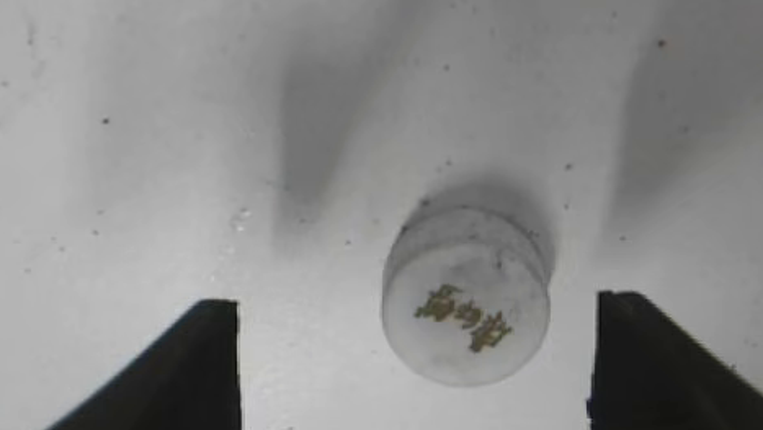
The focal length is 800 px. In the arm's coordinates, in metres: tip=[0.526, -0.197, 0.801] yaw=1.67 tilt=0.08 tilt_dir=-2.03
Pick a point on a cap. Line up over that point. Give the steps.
Cap: pixel (466, 296)
Spot straight below the gripper: (422, 316)
Offset right in the image ≈ 0.007 m
Offset up in the image ≈ 0.004 m
Image right, in the arm's axes = (cos(yaw), sin(yaw)) = (cos(1.67), sin(1.67)) = (-0.099, 0.995)
Image up, in the arm's axes = (-sin(yaw), cos(yaw)) = (-0.995, -0.099)
Move = offset right · image right + offset up · image up = 0.007 · (-0.099, 0.995) + 0.004 · (-0.995, -0.099) = (-0.005, 0.007) m
Target = tip + move = (0.526, -0.197) + (-0.005, 0.007) = (0.521, -0.190) m
Distance to move = √((-0.005)² + 0.007²) = 0.009 m
Lined up already (within 0.02 m)? 0.009 < 0.02, so yes
